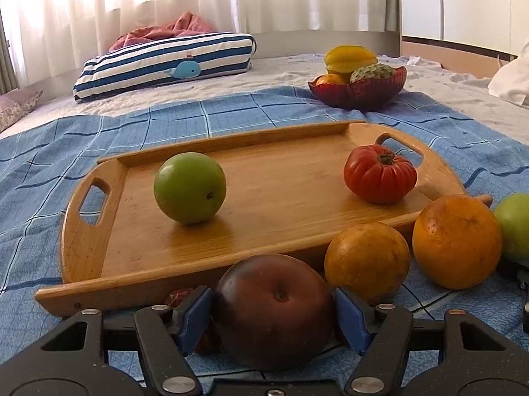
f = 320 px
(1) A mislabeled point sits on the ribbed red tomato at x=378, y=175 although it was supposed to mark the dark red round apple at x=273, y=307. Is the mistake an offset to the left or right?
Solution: Right
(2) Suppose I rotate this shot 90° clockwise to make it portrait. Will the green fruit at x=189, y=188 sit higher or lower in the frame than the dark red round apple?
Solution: Higher
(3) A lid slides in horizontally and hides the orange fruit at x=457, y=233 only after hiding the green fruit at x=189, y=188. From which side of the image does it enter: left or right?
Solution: Left
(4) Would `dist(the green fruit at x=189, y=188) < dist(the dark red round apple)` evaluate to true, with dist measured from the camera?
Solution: No
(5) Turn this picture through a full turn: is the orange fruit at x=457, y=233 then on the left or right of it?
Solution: Right
